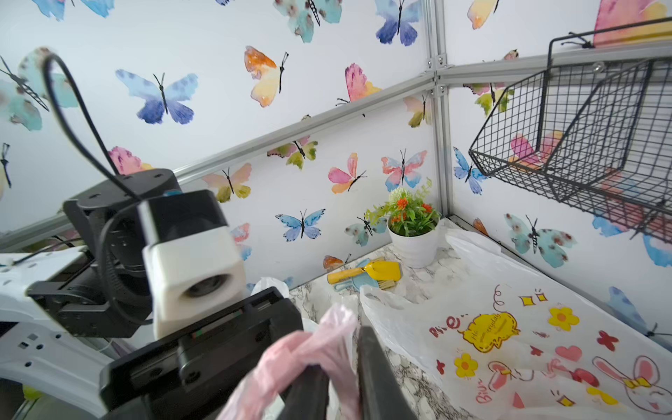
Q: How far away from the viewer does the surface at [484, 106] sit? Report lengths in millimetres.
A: 523 mm
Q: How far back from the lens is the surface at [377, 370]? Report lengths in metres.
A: 0.071 m
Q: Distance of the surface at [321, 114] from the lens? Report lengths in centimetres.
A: 55.2 cm
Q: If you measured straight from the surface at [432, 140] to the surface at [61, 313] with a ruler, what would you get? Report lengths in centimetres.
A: 75.5 cm
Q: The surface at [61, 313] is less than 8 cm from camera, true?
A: no
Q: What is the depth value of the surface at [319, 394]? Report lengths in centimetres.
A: 6.6 cm
